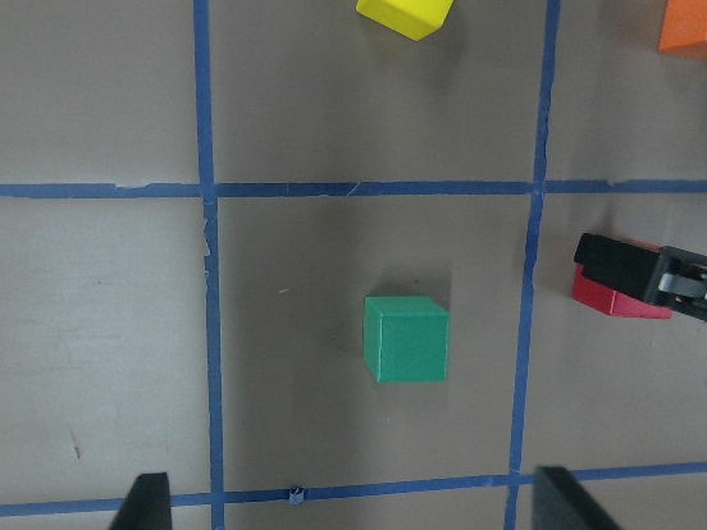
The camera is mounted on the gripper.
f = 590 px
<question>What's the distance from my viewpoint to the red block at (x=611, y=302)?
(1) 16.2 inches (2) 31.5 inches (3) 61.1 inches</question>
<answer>(1)</answer>
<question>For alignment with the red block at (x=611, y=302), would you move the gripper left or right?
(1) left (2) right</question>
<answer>(2)</answer>
